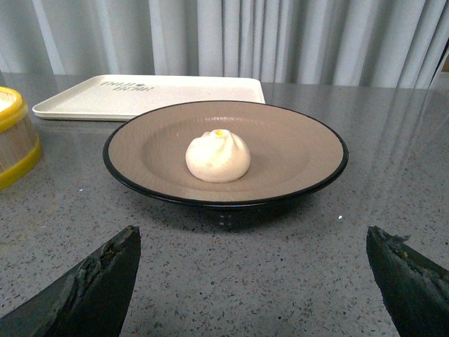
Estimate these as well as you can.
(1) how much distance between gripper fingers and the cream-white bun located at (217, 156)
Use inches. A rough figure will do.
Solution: Looks like 5 in.
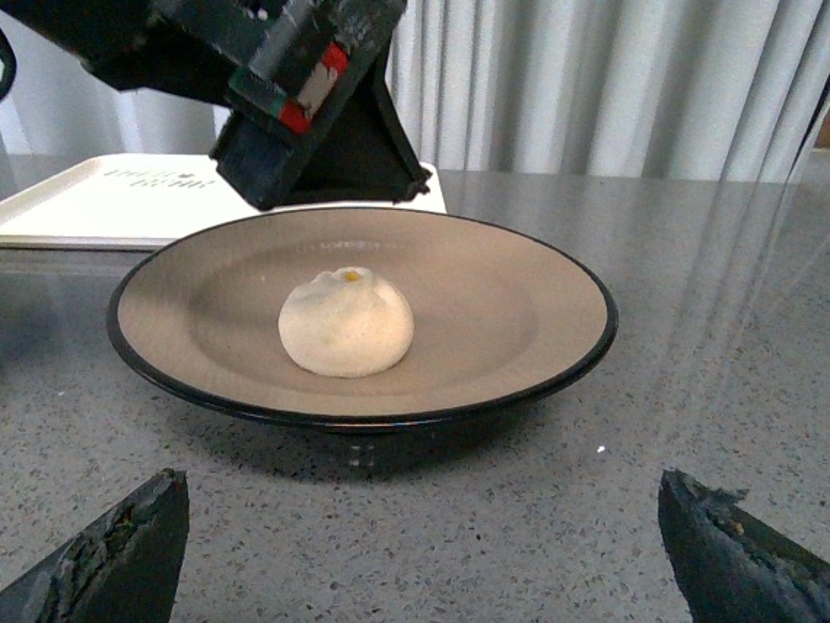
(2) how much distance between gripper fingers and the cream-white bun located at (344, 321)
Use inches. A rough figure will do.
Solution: Looks like 5 in.
